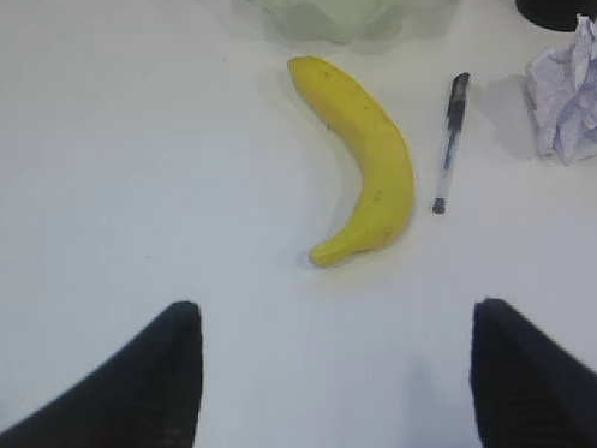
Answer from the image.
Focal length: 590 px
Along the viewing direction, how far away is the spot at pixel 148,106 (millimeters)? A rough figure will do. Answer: 478 millimeters.
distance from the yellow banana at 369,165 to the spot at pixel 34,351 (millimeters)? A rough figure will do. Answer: 237 millimeters.
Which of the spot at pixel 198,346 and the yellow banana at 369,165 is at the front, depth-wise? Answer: The spot at pixel 198,346.
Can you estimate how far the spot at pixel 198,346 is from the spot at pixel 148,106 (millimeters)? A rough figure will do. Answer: 391 millimeters.
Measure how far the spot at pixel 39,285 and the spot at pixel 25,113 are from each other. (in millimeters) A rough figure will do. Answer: 160 millimeters.
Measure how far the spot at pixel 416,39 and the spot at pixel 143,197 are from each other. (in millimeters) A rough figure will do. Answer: 287 millimeters.
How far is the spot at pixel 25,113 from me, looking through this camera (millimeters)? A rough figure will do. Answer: 471 millimeters.
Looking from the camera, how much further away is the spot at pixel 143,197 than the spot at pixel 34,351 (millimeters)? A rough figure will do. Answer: 65 millimeters.
